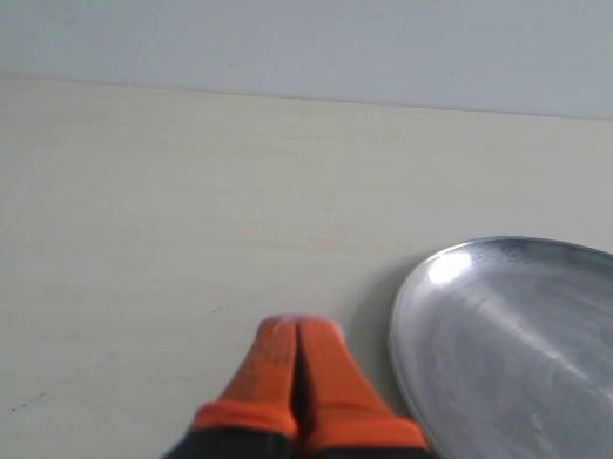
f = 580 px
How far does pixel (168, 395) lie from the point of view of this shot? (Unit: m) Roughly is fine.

about 0.33 meters

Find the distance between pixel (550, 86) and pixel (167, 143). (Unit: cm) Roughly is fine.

about 47 centimeters

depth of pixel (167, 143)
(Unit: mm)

about 559 millimeters

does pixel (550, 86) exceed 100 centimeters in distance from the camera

no

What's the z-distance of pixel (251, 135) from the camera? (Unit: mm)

about 593 millimeters

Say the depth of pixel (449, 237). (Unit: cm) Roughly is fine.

about 48 centimeters

